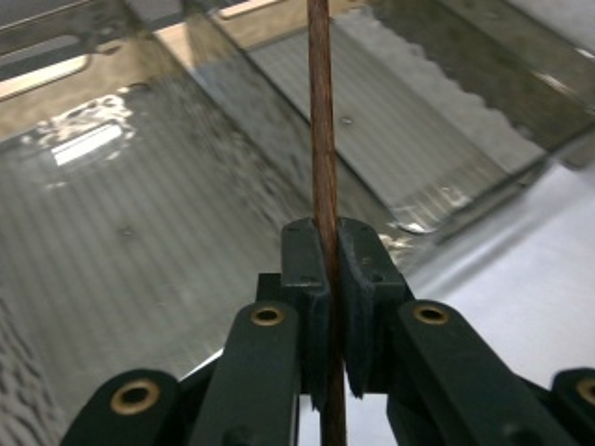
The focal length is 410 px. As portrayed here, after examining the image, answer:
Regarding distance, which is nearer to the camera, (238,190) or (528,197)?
(238,190)

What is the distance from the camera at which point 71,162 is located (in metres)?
0.286

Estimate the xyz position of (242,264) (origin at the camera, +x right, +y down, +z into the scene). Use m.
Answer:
(-0.034, 0.026, 0.251)

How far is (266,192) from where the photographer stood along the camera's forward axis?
22.5cm

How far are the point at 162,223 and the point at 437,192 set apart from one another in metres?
0.193

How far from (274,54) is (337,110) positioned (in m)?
0.087

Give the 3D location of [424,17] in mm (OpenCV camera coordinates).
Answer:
(96, -155, 305)

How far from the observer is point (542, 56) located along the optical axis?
288 millimetres

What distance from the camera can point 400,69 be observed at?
0.349m

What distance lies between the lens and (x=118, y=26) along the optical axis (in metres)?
0.288

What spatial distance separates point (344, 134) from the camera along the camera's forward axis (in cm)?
31.6

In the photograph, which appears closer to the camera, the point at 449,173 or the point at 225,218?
the point at 225,218

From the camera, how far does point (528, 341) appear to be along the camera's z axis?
0.787 ft

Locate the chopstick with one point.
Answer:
(322, 119)

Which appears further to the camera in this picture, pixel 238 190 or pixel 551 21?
pixel 551 21

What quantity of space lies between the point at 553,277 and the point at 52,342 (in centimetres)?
30.6

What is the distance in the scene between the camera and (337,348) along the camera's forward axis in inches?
3.48

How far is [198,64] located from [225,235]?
15.7 centimetres
